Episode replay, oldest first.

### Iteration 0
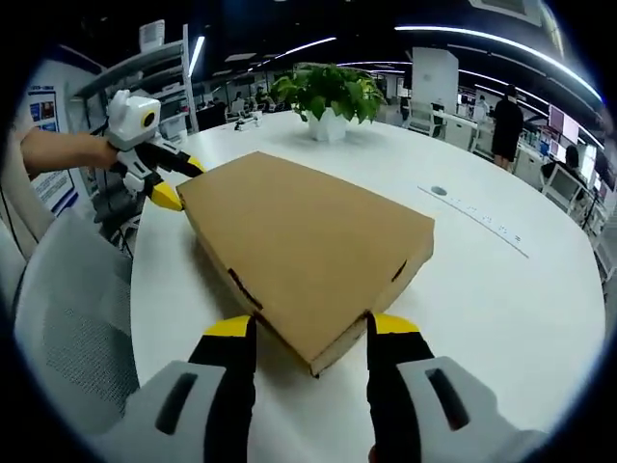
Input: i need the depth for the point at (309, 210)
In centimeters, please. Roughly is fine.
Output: 17 centimetres
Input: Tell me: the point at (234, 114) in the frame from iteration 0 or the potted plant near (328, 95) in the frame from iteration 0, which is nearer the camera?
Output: the potted plant near (328, 95) in the frame from iteration 0

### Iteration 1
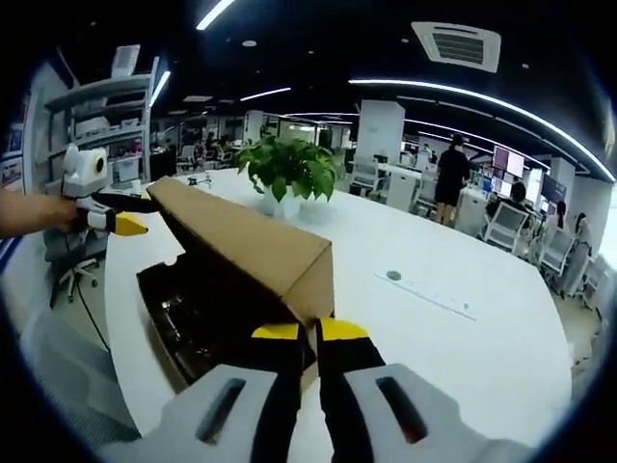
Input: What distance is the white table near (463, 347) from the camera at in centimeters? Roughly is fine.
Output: 25 centimetres
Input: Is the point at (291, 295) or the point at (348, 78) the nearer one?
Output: the point at (291, 295)
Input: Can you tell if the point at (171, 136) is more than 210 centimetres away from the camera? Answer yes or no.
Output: yes
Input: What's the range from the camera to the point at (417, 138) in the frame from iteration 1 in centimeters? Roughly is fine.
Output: 506 centimetres
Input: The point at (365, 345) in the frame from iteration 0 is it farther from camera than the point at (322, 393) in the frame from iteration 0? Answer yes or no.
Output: yes
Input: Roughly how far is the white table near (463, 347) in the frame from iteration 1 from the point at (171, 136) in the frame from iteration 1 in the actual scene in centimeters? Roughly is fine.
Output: 723 centimetres
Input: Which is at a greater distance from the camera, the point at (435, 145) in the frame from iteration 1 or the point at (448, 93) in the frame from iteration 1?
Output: the point at (435, 145) in the frame from iteration 1
